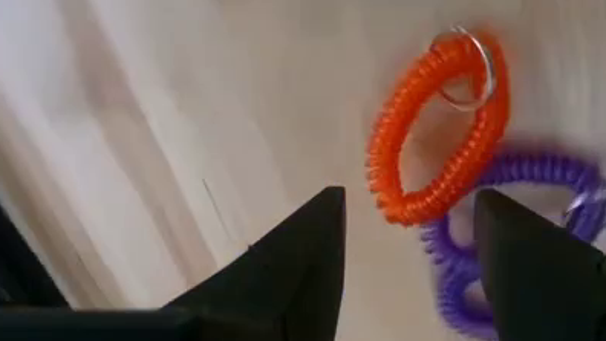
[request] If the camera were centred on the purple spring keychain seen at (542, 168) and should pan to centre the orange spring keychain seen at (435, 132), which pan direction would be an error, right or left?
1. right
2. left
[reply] 1
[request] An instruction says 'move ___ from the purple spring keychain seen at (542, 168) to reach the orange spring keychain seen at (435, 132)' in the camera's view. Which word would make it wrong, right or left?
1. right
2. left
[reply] 1
